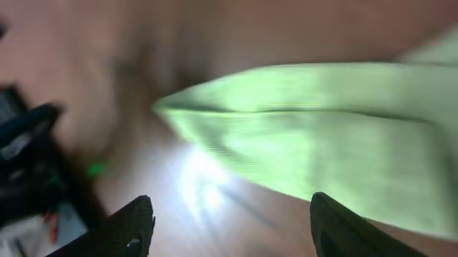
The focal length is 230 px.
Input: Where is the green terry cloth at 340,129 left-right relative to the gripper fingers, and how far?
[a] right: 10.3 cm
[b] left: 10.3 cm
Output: a
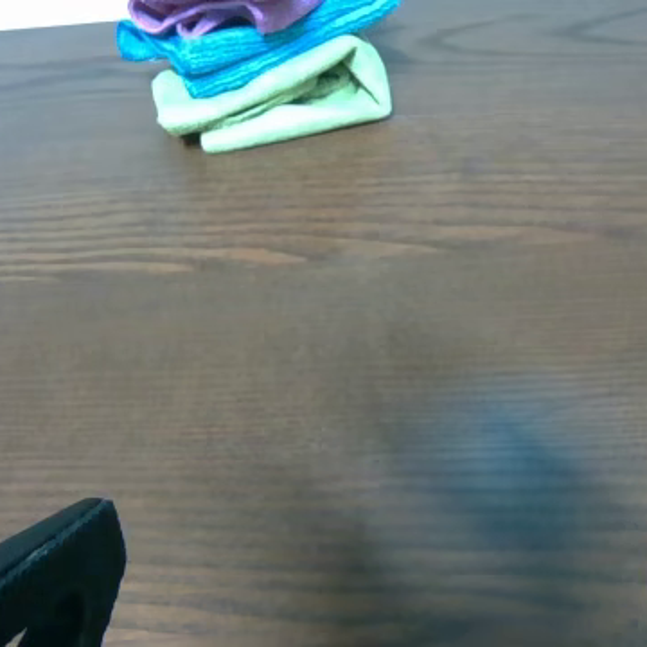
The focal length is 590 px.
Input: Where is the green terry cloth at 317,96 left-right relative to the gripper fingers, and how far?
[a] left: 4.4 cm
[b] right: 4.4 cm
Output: a
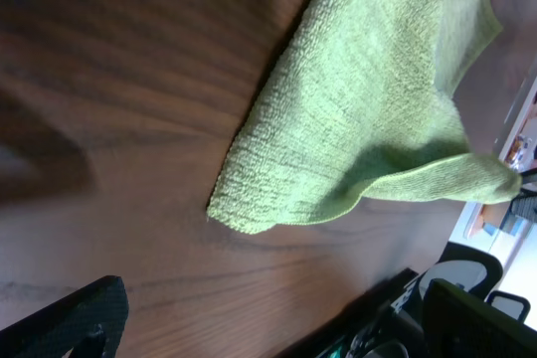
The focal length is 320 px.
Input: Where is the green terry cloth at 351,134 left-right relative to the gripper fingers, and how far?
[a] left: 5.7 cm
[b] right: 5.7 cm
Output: b
